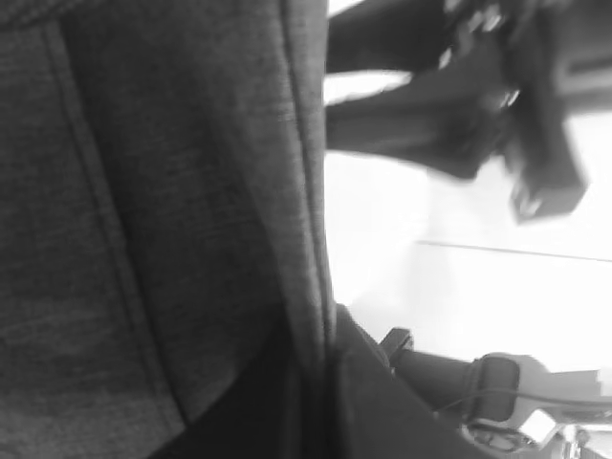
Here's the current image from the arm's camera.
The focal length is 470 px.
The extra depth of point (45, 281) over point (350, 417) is 3.9 cm.
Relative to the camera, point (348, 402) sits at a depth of 7.5 cm.
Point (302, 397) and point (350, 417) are 1.6 cm apart.
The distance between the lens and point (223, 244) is 11.4 cm.
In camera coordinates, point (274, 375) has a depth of 8.3 cm.
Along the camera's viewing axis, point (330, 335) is 9.7 cm out.
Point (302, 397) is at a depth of 8.5 cm.
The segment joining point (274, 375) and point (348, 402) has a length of 1.5 cm.
